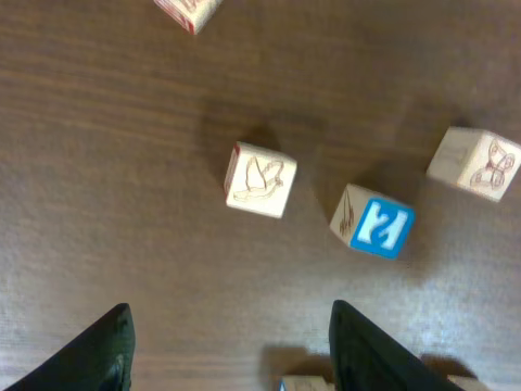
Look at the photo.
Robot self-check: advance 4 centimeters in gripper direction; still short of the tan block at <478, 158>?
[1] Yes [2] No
[1] Yes
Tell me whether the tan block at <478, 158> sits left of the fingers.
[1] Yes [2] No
[2] No
